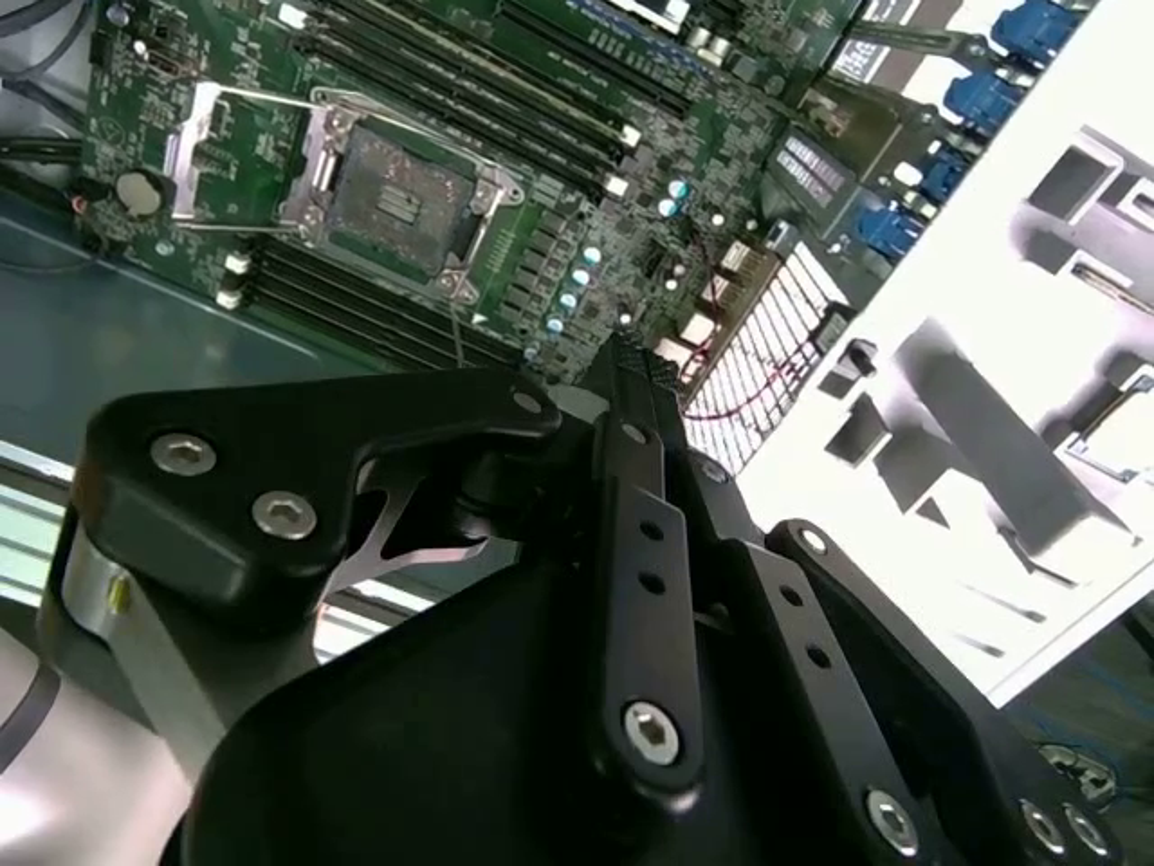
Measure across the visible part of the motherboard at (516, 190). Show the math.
Real size ≈ 31.7 cm
Opposite edges: (87, 190), (758, 190)
Size in the image = 758 - 87 = 671 px
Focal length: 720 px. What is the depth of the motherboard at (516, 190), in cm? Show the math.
Distance from the camera = focal length · real size / size in the image = 720 · 31.7 / 671 = 34.0 cm
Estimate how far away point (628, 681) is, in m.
0.067
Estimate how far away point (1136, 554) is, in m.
0.458
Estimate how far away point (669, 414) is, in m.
0.140
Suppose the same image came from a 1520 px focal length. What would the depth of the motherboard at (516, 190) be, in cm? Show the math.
Distance from the camera = focal length · real size / size in the image = 1520 · 31.7 / 671 = 71.8 cm
